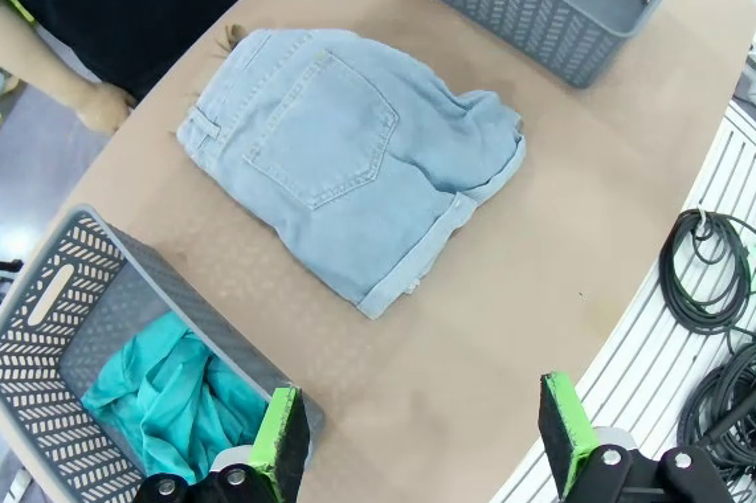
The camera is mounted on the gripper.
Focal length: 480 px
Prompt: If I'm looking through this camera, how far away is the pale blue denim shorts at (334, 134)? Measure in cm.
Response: 41.8 cm

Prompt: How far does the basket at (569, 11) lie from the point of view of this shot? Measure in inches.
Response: 16.0 in

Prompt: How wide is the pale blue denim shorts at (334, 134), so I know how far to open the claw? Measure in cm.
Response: 20.7 cm

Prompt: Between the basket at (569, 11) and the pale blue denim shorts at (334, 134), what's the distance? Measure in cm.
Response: 25.6 cm

